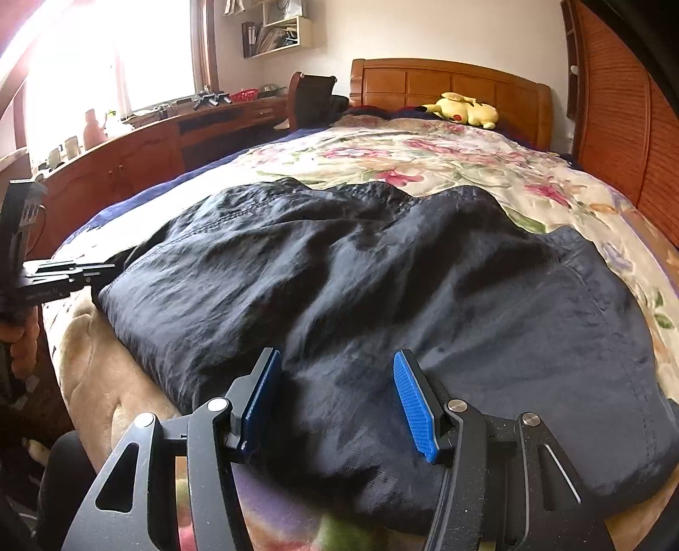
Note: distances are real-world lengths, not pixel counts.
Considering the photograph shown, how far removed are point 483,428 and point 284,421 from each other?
78 mm

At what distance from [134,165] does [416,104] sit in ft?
5.615

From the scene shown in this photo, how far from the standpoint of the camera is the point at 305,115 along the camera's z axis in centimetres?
122.7

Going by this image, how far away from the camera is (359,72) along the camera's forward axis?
1.484m

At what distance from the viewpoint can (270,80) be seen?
1771 mm

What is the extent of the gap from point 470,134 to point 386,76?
0.782 metres

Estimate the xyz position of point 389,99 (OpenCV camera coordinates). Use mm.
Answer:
(329, -1325, 1523)

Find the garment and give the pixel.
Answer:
(382, 288)

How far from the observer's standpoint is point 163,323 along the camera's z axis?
0.136 metres

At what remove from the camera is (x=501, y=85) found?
116.6 centimetres

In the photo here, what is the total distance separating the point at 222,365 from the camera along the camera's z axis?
4.75 inches

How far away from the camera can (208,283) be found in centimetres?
16.5

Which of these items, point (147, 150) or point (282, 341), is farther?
point (147, 150)

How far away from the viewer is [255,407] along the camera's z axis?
0.077 m

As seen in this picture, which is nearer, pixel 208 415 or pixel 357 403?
pixel 208 415

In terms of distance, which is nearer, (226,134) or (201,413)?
(201,413)

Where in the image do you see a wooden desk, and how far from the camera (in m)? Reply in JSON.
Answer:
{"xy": [140, 148], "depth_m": 0.758}

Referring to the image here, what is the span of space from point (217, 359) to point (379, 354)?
3.22 inches

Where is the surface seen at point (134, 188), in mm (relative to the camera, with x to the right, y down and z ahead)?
(-868, -418, 814)

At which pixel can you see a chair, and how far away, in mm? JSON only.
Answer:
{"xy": [312, 100], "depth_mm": 1216}
